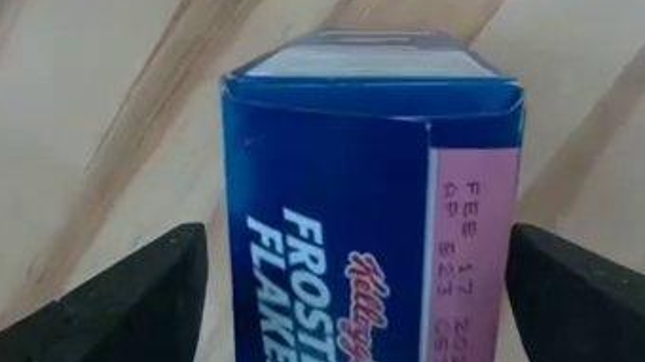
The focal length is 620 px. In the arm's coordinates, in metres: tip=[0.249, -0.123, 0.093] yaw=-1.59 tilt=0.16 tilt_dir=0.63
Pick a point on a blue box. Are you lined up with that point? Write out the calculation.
Blue box: at (374, 251)
Spot straight below the gripper: (358, 249)
Error right in the image ~ 0.002 m
Error up in the image ~ 0.007 m
Image right, in the arm's axes = (cos(yaw), sin(yaw)) = (cos(-1.59), sin(-1.59)) = (-0.019, -1.000)
Image up, in the arm's axes = (-sin(yaw), cos(yaw)) = (1.000, -0.019)
Move = error right * image right + error up * image up = 0.002 * (-0.019, -1.000) + 0.007 * (1.000, -0.019) = (0.007, -0.002) m
Goal = tip + move = (0.249, -0.123) + (0.007, -0.002) = (0.256, -0.125) m
Distance to move = sqrt(0.007**2 + (-0.002)**2) = 0.007 m
Lined up (within 0.02 m)? 0.007 < 0.02, so yes
